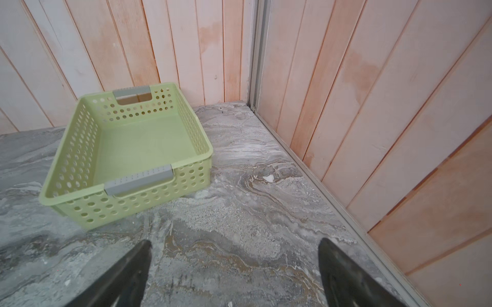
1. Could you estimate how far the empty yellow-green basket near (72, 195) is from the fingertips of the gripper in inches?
approx. 8.4 inches
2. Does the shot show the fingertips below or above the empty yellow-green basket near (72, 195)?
below
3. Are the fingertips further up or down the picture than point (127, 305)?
up
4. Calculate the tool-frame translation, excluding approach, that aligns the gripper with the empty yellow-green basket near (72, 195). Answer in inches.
left: 7.3 inches, then down: 1.8 inches
